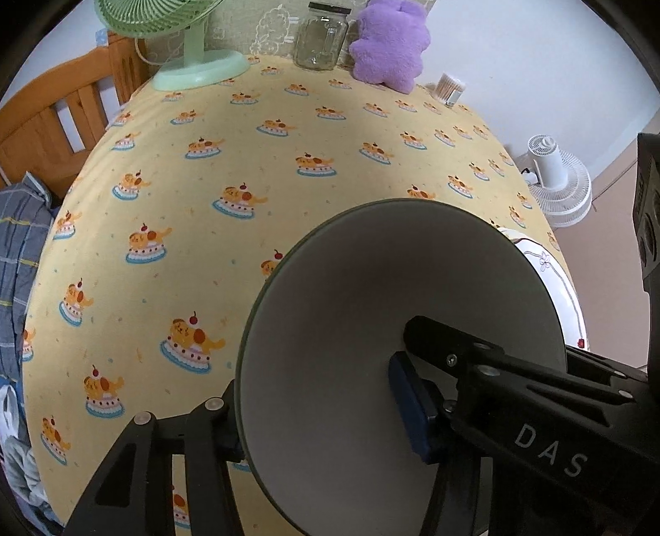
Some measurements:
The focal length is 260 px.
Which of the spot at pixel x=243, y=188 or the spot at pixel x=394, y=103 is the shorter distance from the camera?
the spot at pixel x=243, y=188
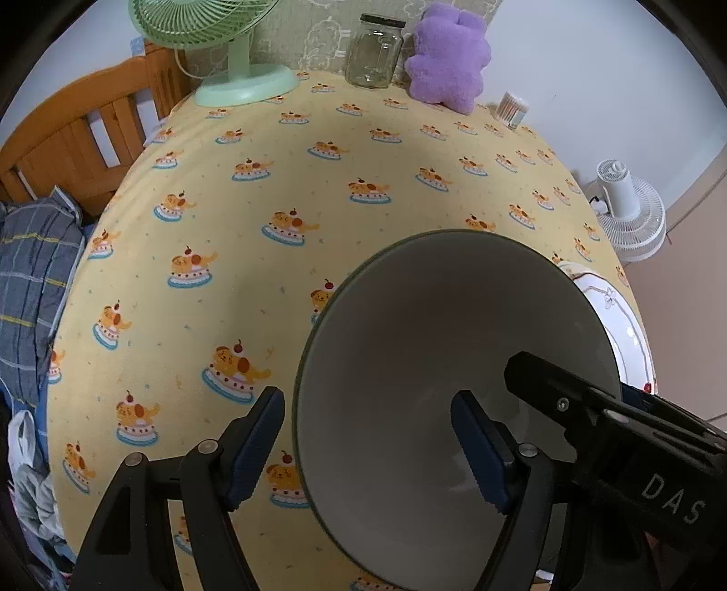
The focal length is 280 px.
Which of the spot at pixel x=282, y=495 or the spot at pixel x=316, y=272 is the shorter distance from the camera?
the spot at pixel x=282, y=495
